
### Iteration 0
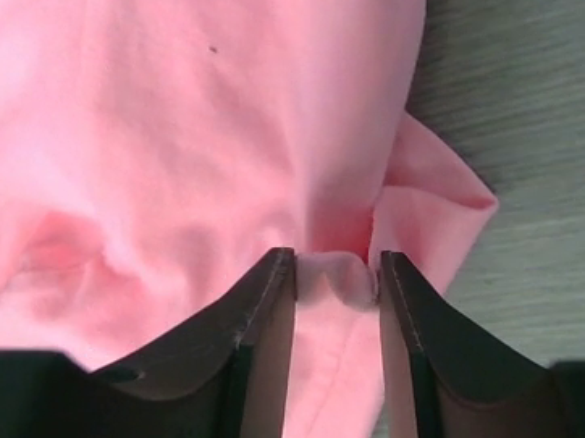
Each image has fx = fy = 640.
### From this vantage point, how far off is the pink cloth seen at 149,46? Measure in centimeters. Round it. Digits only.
17


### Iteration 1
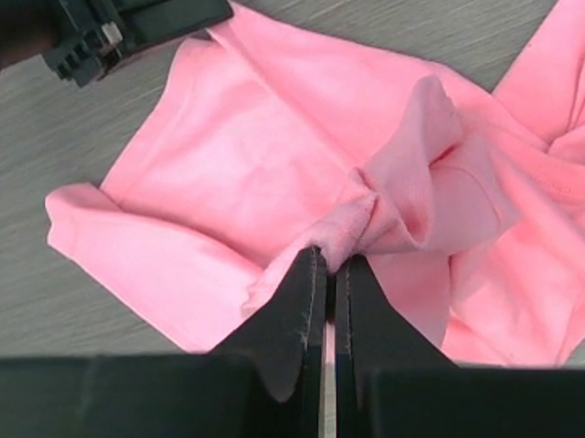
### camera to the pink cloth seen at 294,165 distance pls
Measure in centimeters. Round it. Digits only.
40

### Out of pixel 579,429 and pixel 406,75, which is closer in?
pixel 579,429

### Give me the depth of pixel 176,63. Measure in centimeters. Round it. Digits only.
43

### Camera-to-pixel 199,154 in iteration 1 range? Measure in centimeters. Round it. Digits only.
43


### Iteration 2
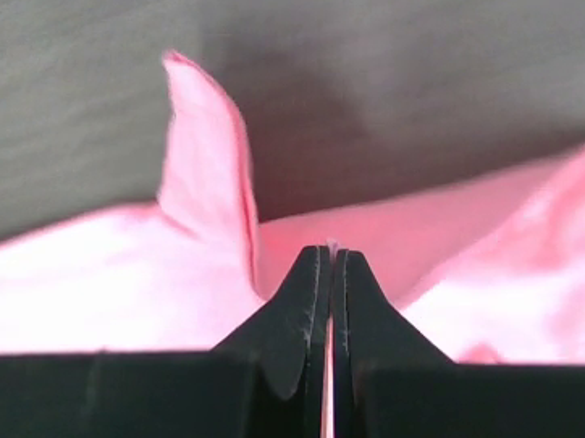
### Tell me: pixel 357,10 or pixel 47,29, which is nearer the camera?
pixel 357,10

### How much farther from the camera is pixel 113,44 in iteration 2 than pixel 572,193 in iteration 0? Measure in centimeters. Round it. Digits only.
13


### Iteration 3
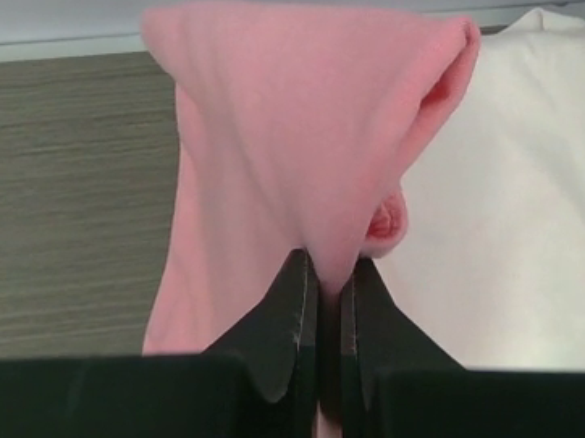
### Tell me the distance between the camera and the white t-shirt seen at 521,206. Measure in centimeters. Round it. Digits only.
34

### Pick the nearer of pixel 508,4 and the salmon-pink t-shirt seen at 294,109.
salmon-pink t-shirt seen at 294,109

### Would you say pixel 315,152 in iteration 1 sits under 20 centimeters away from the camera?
nope

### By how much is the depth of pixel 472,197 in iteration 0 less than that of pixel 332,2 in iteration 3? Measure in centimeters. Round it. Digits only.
21

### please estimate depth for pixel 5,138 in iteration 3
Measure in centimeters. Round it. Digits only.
39

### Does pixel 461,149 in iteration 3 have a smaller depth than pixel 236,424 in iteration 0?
nope

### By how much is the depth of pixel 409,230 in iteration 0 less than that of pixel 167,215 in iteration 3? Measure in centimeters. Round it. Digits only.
21

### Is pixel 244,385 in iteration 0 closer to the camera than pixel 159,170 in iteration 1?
yep

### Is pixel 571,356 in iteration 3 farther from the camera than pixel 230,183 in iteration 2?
yep

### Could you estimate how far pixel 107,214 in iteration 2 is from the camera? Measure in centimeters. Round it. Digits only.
31

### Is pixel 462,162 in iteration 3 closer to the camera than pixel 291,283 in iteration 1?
nope

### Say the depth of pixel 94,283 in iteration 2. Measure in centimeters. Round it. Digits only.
32

